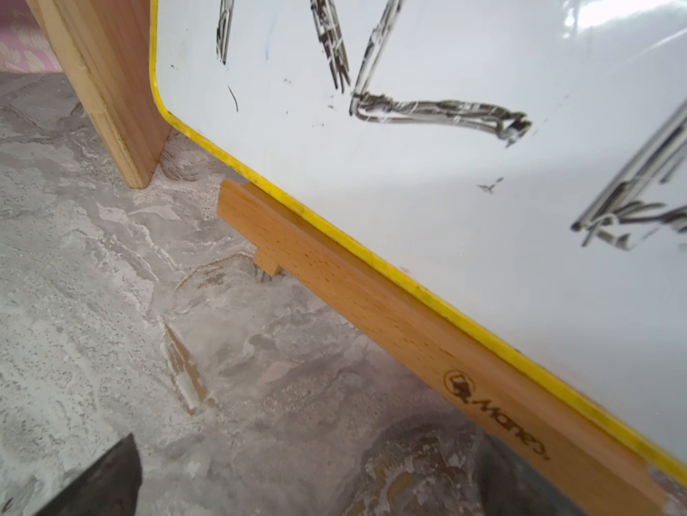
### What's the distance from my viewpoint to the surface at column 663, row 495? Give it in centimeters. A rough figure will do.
About 11 centimeters

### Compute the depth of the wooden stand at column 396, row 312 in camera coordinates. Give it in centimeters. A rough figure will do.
About 13 centimeters

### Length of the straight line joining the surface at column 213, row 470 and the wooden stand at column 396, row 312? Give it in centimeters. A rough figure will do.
About 11 centimeters

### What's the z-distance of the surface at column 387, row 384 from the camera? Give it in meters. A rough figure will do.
About 0.18 meters

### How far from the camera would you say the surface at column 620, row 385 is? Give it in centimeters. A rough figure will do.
About 12 centimeters

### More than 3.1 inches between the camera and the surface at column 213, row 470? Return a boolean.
True

